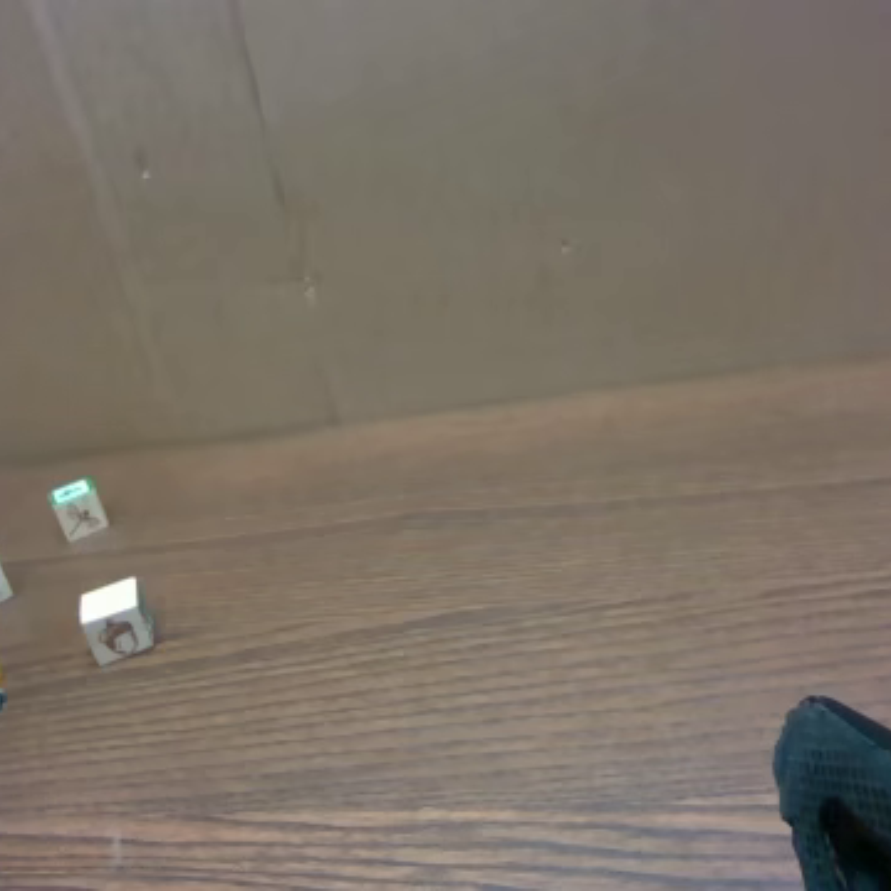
In the pointing direction, the distance still to close between the jaws and the cube at pixel 115,615 is 0.269 metres.
The sideways correction needed to align the end effector with the cube at pixel 115,615 is 0.148 metres to the left.
